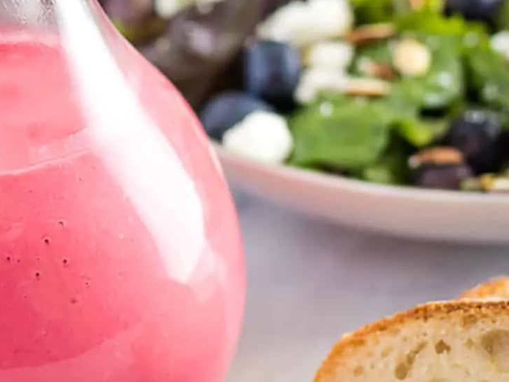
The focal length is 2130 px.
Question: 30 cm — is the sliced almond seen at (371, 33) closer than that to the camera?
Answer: No.

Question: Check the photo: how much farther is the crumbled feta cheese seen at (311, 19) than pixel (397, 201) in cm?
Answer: Approx. 7.3 cm.

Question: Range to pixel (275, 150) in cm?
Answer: Approx. 49.8 cm.

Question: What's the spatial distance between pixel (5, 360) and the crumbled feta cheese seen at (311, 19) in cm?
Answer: Approx. 18.3 cm.

